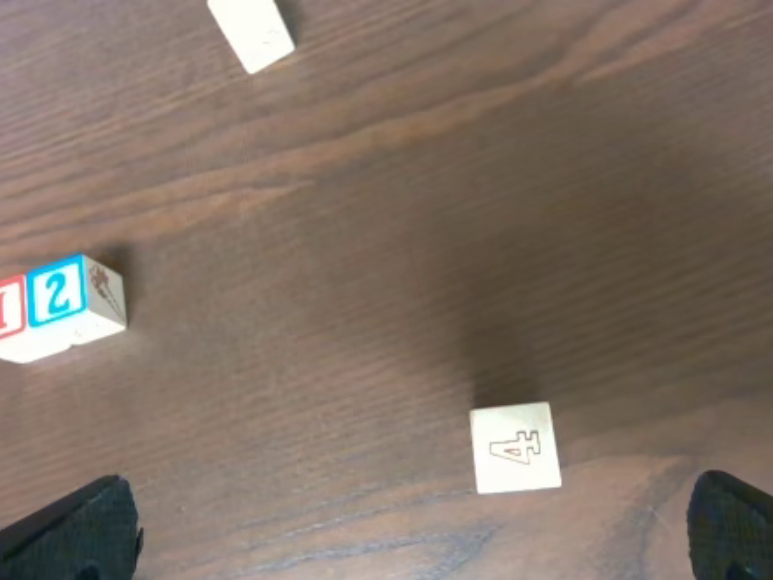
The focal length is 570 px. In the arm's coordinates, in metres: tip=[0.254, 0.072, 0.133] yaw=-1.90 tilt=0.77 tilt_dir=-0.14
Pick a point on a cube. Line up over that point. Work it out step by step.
Cube: at (46, 311)
Spot straight below the gripper: (468, 512)
Gap right in the picture ≈ -0.185 m
Gap up in the picture ≈ 0.084 m
Picture right, in the arm's axes = (cos(yaw), sin(yaw)) = (cos(-1.90), sin(-1.90)) = (-0.323, -0.946)
Picture up, in the arm's axes = (-sin(yaw), cos(yaw)) = (0.946, -0.323)
Move = gap right · picture right + gap up · picture up = -0.185 · (-0.323, -0.946) + 0.084 · (0.946, -0.323) = (0.139, 0.148) m
Goal = tip + move = (0.254, 0.072) + (0.139, 0.148) = (0.393, 0.220) m
Length of the move = √(0.139² + 0.148²) = 0.203 m
Lined up before moving (within 0.02 m)? 0.203 ≥ 0.02, so no
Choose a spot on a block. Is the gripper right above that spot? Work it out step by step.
Block: at (511, 428)
Spot straight below the gripper: (468, 512)
Gap right in the picture ≈ 0.019 m
Gap up in the picture ≈ 0.029 m
Picture right, in the arm's axes = (cos(yaw), sin(yaw)) = (cos(-1.90), sin(-1.90)) = (-0.323, -0.946)
Picture up, in the arm's axes = (-sin(yaw), cos(yaw)) = (0.946, -0.323)
Move = gap right · picture right + gap up · picture up = 0.019 · (-0.323, -0.946) + 0.029 · (0.946, -0.323) = (0.021, -0.027) m
Goal = tip + move = (0.254, 0.072) + (0.021, -0.027) = (0.275, 0.045) m
Length of the move = √(0.021² + (-0.027)²) = 0.034 m
Lined up (within 0.02 m)? 0.034 ≥ 0.02, so no
